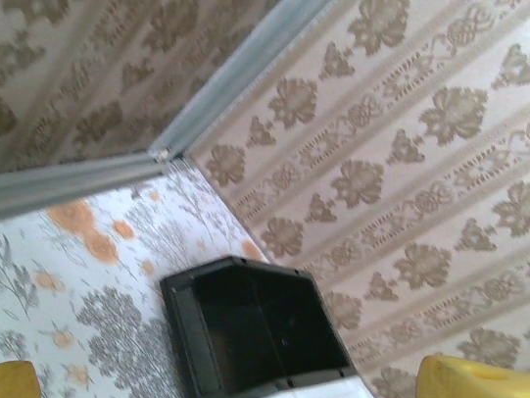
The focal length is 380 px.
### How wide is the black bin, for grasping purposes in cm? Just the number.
11.7

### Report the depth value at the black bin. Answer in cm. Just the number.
43.5

